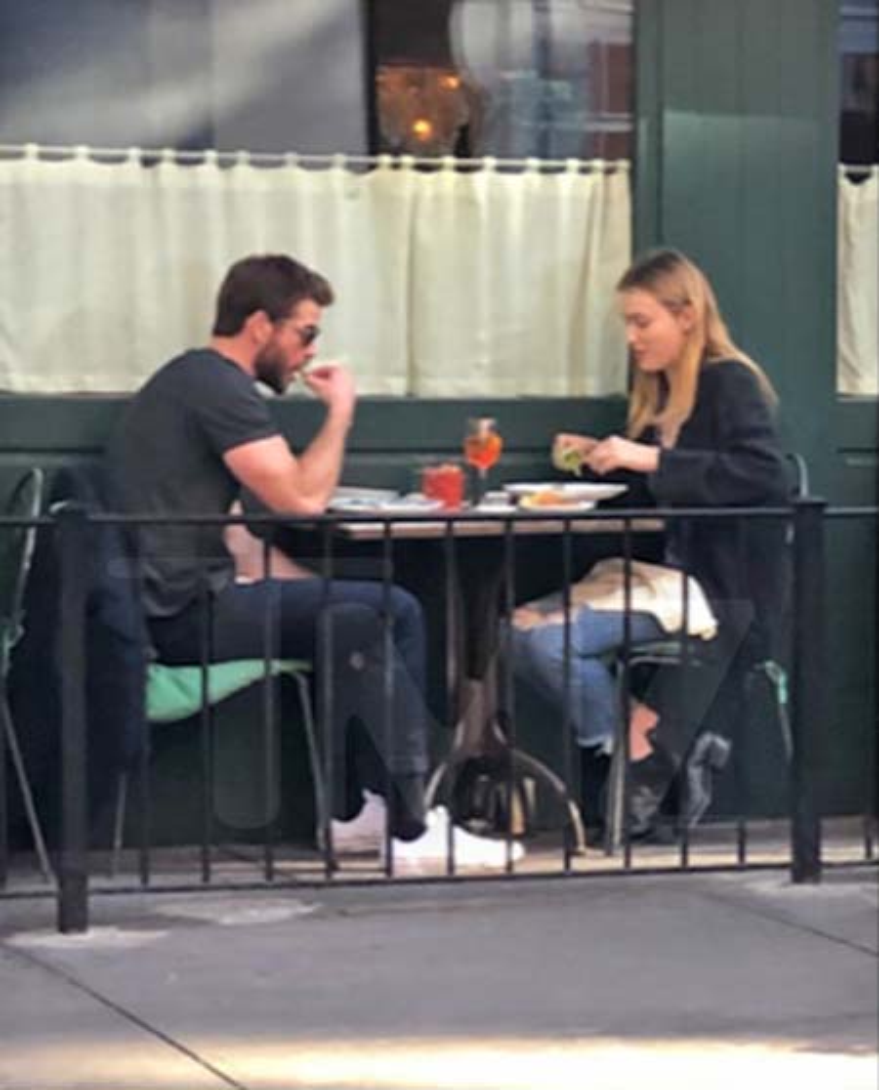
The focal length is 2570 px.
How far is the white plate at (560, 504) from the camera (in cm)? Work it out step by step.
Edges: (516, 502), (595, 502)
Actual span ≈ 22.7 cm
Apparent span = 595 - 516 = 79 px
Distance = focal length · actual span / apparent span = 2570 · 22.7 / 79 = 738.5 cm
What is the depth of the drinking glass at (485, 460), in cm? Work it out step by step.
Edges: (478, 418), (478, 502)
Actual span ≈ 24.6 cm
Apparent span = 502 - 418 = 84 px
Distance = focal length · actual span / apparent span = 2570 · 24.6 / 84 = 752.6 cm
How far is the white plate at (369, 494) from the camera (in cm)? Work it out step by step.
Edges: (334, 494), (399, 496)
Actual span ≈ 19.0 cm
Apparent span = √((399 - 334)² + (496 - 494)²) = 65 px
Distance = focal length · actual span / apparent span = 2570 · 19.0 / 65 = 751.2 cm
